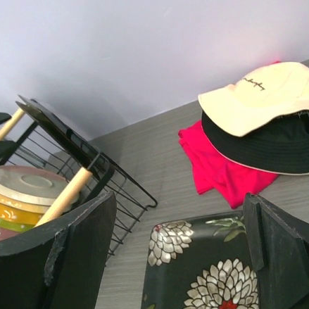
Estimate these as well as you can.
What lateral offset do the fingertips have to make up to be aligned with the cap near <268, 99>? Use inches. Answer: 5.8 in to the right
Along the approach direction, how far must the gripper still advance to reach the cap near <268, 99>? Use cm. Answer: about 32.1 cm
